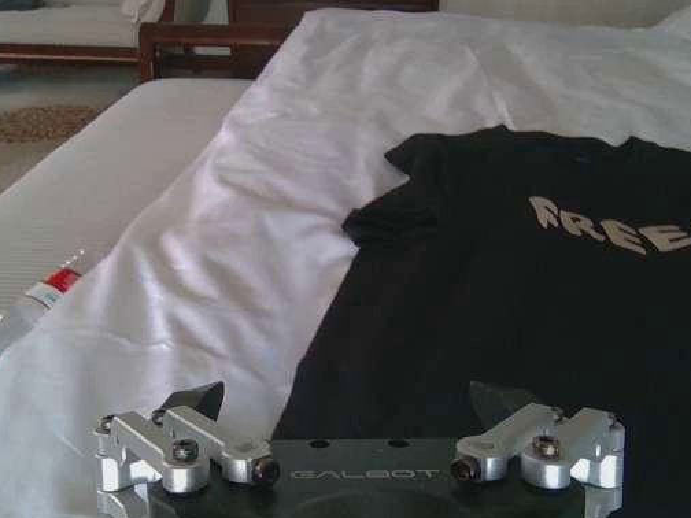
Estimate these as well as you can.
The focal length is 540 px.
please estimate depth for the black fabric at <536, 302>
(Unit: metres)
I'd say 0.396 m.

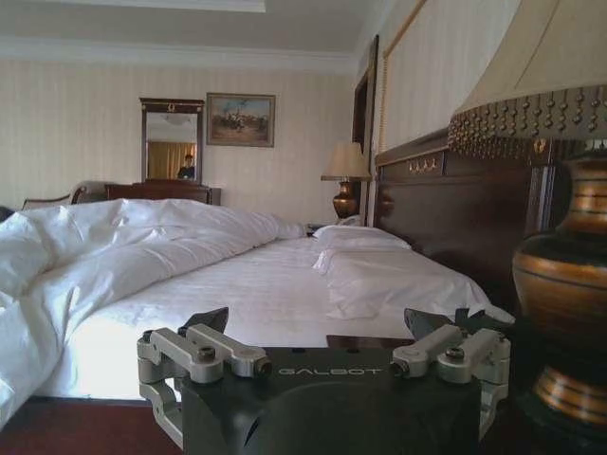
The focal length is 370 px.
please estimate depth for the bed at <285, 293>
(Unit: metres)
I'd say 1.204 m.

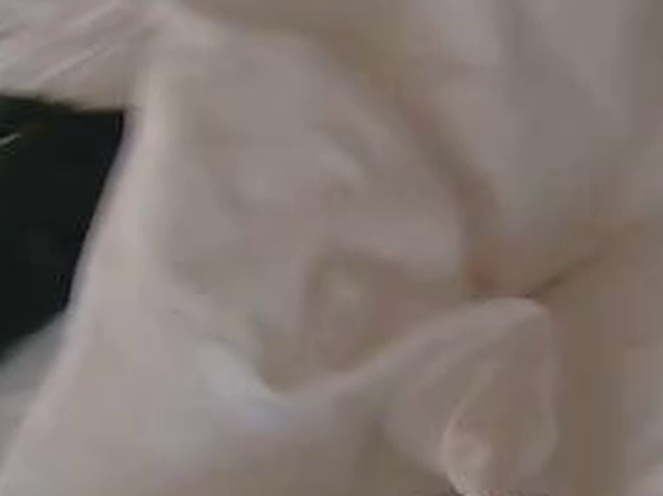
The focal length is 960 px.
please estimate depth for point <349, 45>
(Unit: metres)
I'd say 0.337 m.

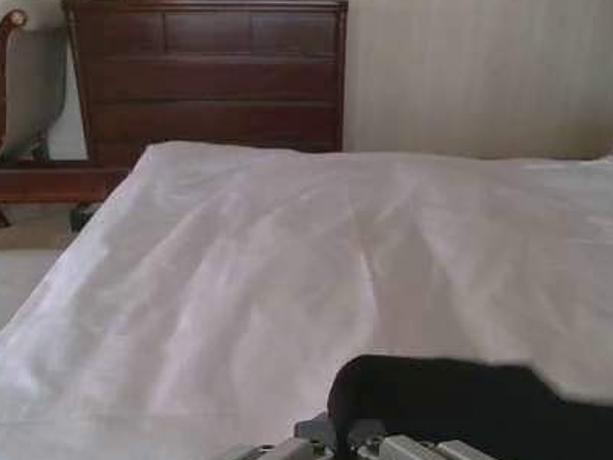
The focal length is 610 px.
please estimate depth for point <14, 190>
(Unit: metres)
I'd say 1.225 m.

